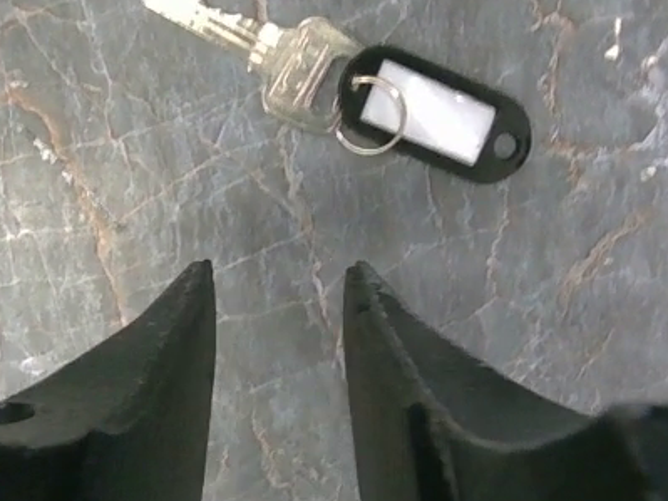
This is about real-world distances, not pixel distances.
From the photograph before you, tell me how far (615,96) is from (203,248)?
105 mm

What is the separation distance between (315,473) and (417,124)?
0.09 meters

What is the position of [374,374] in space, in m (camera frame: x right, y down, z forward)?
(0.005, 0.015, 0.094)

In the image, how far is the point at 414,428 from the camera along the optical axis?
7.0 centimetres

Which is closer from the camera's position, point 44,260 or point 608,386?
point 44,260

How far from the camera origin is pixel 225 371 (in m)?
0.18

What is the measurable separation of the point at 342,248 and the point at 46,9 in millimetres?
87

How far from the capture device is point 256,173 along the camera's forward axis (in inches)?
6.63

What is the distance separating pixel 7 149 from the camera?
15.9 cm

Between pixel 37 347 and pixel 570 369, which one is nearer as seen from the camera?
pixel 37 347

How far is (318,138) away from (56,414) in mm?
107

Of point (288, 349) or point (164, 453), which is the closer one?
point (164, 453)

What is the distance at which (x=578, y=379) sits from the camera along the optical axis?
0.636ft

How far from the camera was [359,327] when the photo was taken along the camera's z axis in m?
0.11

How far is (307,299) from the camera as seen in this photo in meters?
0.18

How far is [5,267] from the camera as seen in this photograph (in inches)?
6.55

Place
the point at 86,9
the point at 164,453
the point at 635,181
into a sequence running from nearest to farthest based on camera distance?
the point at 164,453
the point at 86,9
the point at 635,181

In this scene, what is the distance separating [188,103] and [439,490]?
12.7 centimetres

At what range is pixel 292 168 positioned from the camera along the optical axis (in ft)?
0.56

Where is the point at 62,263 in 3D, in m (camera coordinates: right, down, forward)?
(-0.064, 0.003, 0.168)

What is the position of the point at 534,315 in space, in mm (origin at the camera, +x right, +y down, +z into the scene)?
(50, 16, 188)

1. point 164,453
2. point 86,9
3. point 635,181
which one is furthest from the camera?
point 635,181

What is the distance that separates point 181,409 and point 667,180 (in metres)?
0.14
